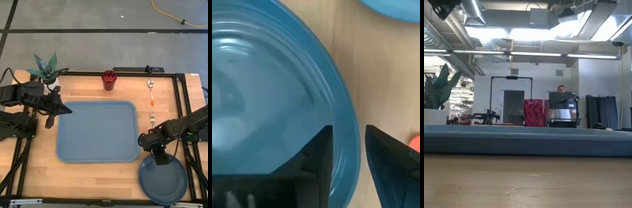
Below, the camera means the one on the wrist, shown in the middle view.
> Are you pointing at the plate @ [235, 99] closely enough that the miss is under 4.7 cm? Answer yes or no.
No.
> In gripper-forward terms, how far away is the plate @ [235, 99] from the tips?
About 7.8 cm.
